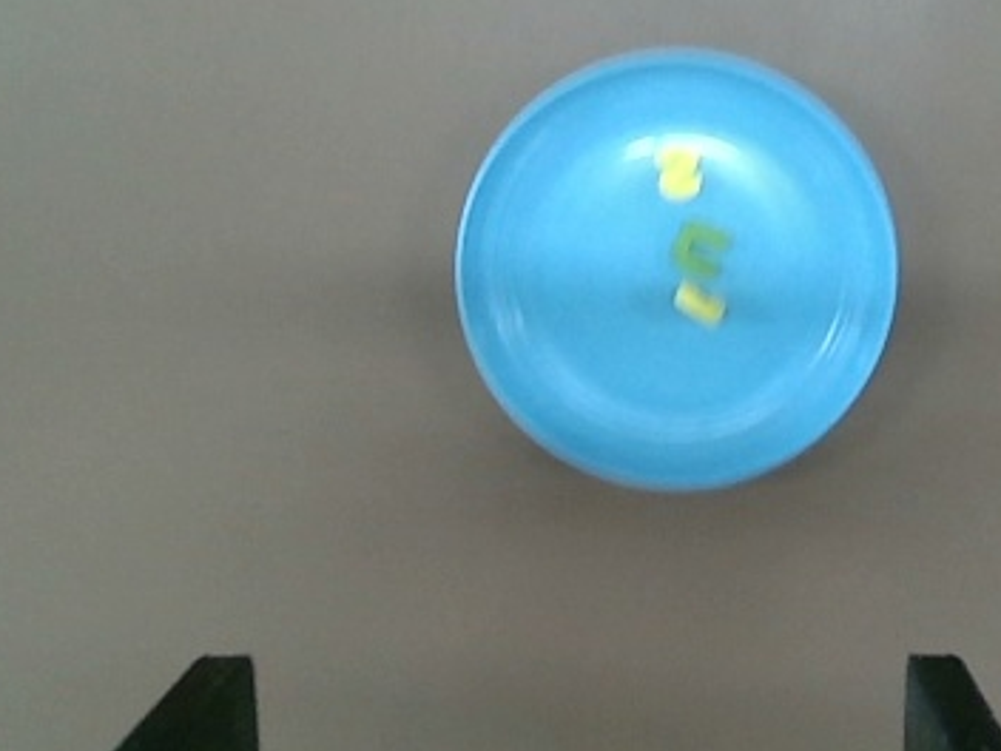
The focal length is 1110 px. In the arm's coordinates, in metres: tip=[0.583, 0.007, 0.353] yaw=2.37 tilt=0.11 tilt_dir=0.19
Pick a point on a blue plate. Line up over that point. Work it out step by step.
Blue plate: at (681, 243)
Where the gripper would land: (679, 263)
Gap right in the image: about 0.001 m
Gap up in the image: about 0.009 m
Image right, in the arm's axes = (cos(yaw), sin(yaw)) = (cos(2.37), sin(2.37)) = (-0.717, 0.697)
Image up, in the arm's axes = (-sin(yaw), cos(yaw)) = (-0.697, -0.717)
Move = gap right * image right + gap up * image up = 0.001 * (-0.717, 0.697) + 0.009 * (-0.697, -0.717) = (-0.007, -0.006) m
Goal = tip + move = (0.583, 0.007) + (-0.007, -0.006) = (0.576, 0.001) m
Distance to move = sqrt((-0.007)^2 + (-0.006)^2) = 0.009 m
Already lined up (within 0.02 m)? 0.009 < 0.02, so yes
